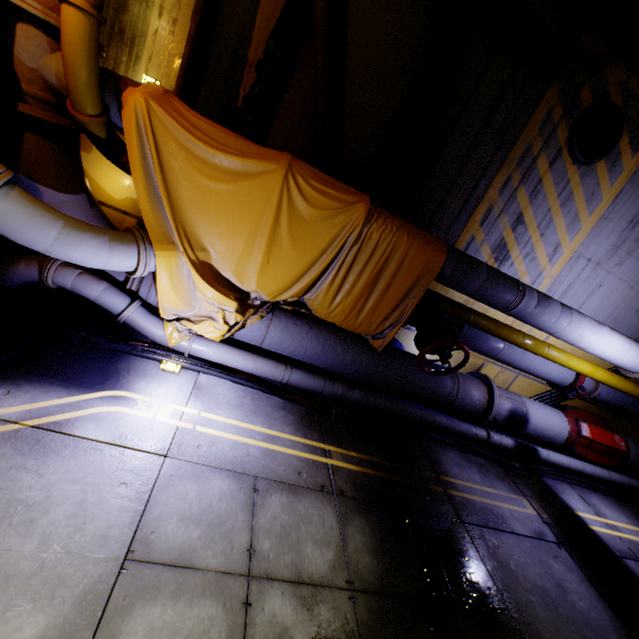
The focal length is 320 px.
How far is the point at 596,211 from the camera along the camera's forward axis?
17.3 ft

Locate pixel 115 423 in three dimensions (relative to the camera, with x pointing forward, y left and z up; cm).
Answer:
(259, 165, -84)

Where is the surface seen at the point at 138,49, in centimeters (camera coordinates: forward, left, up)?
(379, 215, 320)

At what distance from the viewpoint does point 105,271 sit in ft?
11.6

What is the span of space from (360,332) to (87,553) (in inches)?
135

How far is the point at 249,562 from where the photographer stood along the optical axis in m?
2.12

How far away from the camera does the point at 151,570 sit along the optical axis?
1857 millimetres

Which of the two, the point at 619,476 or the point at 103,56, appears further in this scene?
the point at 619,476

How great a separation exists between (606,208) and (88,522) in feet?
25.1

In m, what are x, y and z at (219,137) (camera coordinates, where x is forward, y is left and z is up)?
(3.22, 1.01, 1.84)

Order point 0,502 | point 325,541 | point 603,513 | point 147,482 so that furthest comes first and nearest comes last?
point 603,513 > point 325,541 > point 147,482 > point 0,502

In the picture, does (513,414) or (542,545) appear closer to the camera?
(542,545)

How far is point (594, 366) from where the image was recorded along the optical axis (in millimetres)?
5273

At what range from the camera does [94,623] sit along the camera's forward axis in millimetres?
1577

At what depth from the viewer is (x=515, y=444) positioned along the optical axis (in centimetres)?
493

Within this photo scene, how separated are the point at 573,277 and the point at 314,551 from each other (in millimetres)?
6226

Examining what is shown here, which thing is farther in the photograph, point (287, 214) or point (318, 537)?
point (287, 214)

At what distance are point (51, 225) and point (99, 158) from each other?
7.80ft

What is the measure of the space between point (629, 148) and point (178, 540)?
24.8 feet

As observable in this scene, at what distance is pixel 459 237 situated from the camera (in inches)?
204

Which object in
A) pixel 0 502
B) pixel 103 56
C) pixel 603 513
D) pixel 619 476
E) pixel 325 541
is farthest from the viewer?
pixel 619 476

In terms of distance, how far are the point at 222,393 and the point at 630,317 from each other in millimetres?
7721

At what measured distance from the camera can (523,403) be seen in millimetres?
5379
